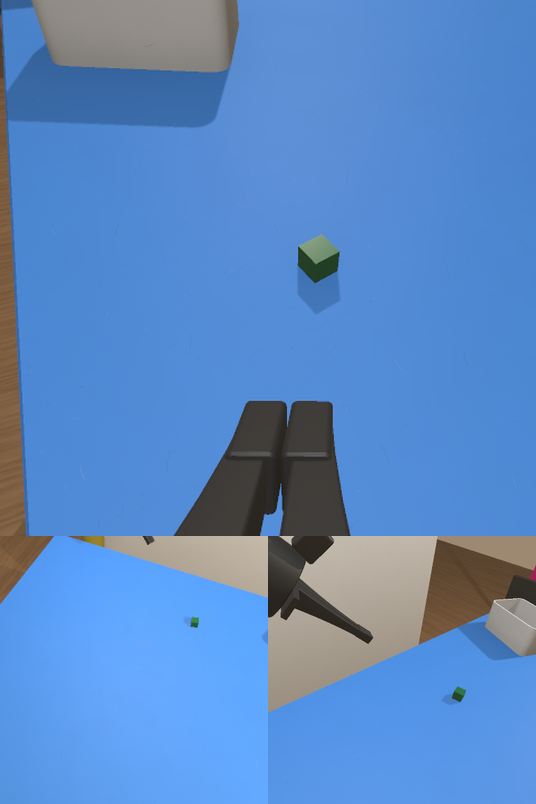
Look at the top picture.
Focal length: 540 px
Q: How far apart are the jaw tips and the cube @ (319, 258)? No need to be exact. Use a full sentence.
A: The distance separating the cube @ (319, 258) from the fingertips is 9in.
